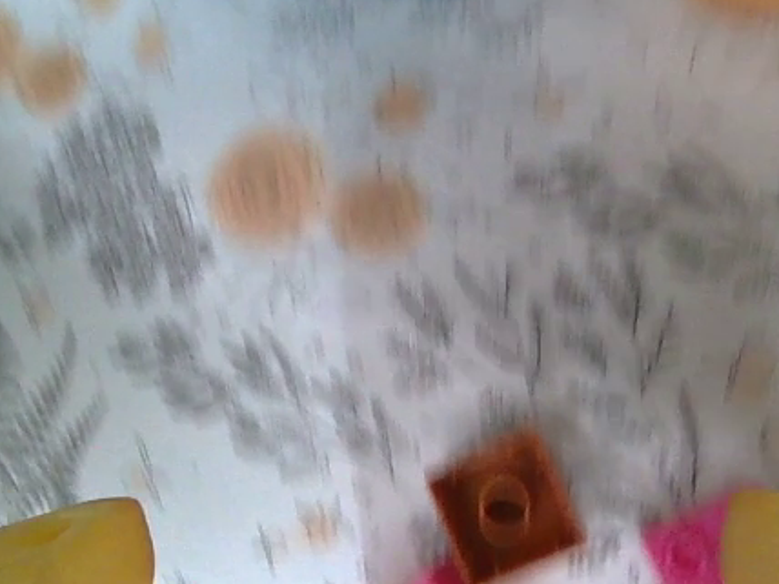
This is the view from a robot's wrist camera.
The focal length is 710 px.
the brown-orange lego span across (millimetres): 32
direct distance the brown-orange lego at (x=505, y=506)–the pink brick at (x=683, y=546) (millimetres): 43
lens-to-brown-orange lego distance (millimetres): 179
